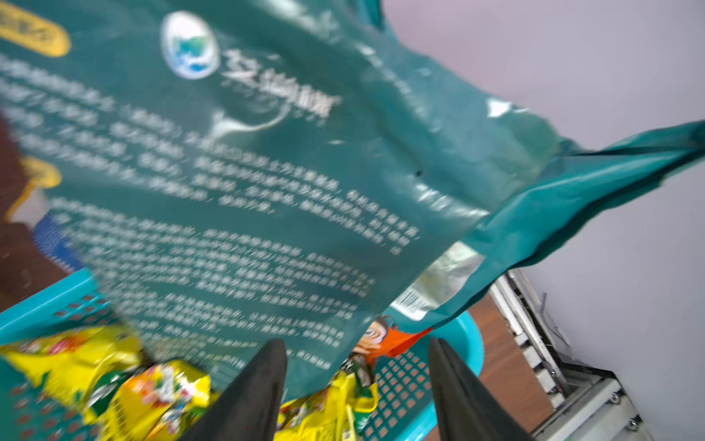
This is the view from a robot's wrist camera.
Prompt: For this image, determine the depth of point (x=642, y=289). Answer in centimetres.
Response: 25.6 centimetres.

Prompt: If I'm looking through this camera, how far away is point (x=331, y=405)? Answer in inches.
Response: 8.5 inches.

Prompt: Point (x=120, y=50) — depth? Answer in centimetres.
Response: 8.4 centimetres.

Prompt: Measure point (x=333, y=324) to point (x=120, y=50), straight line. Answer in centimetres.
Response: 15.6 centimetres.

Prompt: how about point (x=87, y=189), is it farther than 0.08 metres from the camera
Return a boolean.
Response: True

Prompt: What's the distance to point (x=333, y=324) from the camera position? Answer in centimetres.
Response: 16.1 centimetres.

